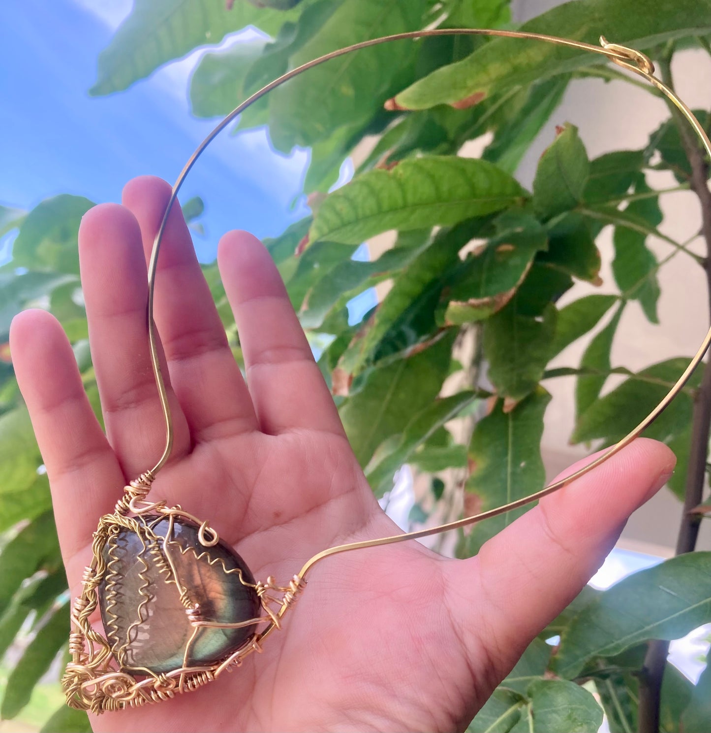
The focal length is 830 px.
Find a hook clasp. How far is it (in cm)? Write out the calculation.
Position in the image: (628, 57)
Edges: (600, 42), (653, 70)
Size in pixels = √((653 − 600)² + (70 − 42)²) = 60 px
True size ≈ 1.6 cm
Distance from the camera = focal length × true size ÷ size in pixels = 830 × 1.6 ÷ 60 = 22.1 cm
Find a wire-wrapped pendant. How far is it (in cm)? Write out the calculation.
Position in the image: (163, 607)
Edges: (69, 701), (227, 545)
Size in pixels = √((227 − 69)² + (701 − 545)²) = 222 px
True size ≈ 5.4 cm
Distance from the camera = focal length × true size ÷ size in pixels = 830 × 5.4 ÷ 222 = 20.2 cm
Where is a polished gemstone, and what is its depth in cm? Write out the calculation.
Position in the image: (159, 599)
Edges: (102, 582), (256, 617)
Size in pixels = √((256 − 102)² + (617 − 582)²) = 158 px
True size ≈ 3.8 cm
Distance from the camera = focal length × true size ÷ size in pixels = 830 × 3.8 ÷ 158 = 20.0 cm
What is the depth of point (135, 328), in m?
0.235
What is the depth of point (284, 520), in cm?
23.1
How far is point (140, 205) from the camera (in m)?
0.250
